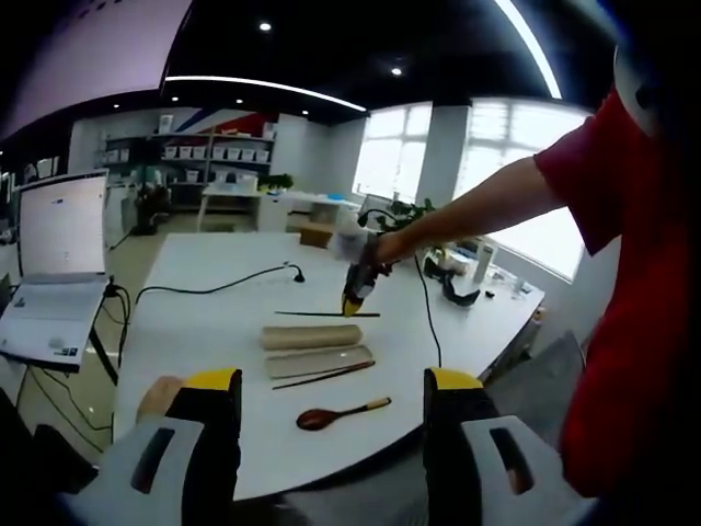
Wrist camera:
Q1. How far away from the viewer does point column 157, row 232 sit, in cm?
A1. 301.6cm

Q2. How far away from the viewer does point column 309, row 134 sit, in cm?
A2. 534.0cm

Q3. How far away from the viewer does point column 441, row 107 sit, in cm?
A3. 260.2cm

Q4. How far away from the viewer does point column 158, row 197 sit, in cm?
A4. 313.8cm

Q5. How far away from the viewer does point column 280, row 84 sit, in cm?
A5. 301.5cm

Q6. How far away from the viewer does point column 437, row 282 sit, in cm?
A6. 107.0cm

